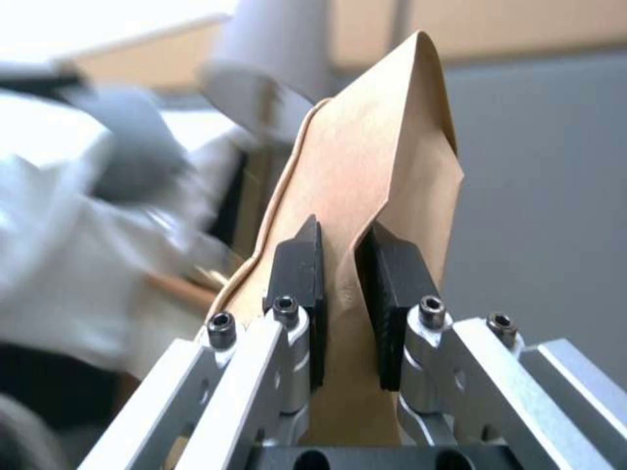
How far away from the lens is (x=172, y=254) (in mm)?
695

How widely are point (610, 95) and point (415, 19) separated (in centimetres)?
37.7

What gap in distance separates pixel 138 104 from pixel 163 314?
1.247ft

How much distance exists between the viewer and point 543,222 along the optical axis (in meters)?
0.538

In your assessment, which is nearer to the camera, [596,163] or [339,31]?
[596,163]

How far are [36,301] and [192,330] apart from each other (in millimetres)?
260

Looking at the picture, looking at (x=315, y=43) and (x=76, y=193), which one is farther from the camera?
(x=315, y=43)

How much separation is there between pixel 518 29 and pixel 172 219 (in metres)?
0.754

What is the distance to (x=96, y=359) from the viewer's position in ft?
1.939

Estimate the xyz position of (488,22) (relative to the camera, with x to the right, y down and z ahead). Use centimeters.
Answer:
(34.6, -31.5, 61.6)

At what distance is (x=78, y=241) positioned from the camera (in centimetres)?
57.8

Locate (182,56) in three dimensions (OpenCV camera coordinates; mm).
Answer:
(-504, -522, 1222)

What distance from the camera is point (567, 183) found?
0.524 meters

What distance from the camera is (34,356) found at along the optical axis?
0.535 metres

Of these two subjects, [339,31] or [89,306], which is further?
[339,31]

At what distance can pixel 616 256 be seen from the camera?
0.482 meters

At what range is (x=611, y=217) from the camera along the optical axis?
0.489m

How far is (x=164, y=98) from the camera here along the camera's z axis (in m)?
1.256

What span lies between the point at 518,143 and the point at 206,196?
0.696 meters

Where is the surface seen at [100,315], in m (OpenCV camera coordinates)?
(-0.404, 0.114, 0.601)
